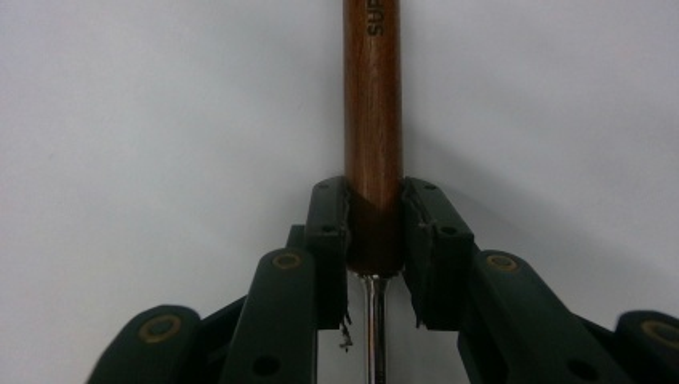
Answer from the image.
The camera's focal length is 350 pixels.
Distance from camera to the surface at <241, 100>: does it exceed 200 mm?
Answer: No
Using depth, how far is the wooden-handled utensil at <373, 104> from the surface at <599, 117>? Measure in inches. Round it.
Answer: 3 in
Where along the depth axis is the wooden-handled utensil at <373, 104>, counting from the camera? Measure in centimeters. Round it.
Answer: 9 cm
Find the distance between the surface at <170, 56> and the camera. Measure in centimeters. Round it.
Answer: 11 cm
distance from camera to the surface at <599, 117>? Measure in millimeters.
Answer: 120 mm
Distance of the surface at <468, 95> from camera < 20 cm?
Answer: Yes
